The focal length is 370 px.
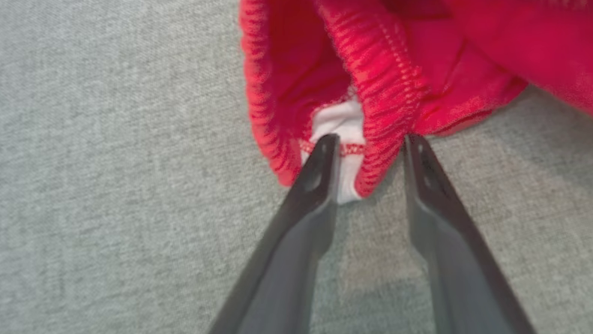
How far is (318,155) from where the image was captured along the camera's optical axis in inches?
3.67

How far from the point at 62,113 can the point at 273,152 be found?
0.071 m

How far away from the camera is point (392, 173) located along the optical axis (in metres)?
0.102

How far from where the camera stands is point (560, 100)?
92mm

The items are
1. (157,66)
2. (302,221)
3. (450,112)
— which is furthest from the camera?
(157,66)

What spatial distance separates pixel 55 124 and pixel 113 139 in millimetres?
21

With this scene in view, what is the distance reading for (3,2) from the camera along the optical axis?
0.471 ft

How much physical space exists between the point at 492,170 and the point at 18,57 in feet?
0.514

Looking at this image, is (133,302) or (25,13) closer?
(133,302)

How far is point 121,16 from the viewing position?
12.9cm

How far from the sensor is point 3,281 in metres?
0.116

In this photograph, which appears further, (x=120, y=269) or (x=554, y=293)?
(x=120, y=269)

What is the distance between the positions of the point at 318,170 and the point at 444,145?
0.123 ft

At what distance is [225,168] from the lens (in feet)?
0.354

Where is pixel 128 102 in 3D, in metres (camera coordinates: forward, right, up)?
(0.119, -0.050, 0.020)

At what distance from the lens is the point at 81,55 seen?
12.7 centimetres

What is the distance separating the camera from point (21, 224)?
4.65 inches

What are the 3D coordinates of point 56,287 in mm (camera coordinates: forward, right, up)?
(112, -64, -32)

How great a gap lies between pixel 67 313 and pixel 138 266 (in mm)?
23

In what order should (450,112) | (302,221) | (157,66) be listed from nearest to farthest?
1. (302,221)
2. (450,112)
3. (157,66)

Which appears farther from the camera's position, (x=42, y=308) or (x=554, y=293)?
(x=42, y=308)

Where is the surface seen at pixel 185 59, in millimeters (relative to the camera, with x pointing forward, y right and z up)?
(119, -34, 34)
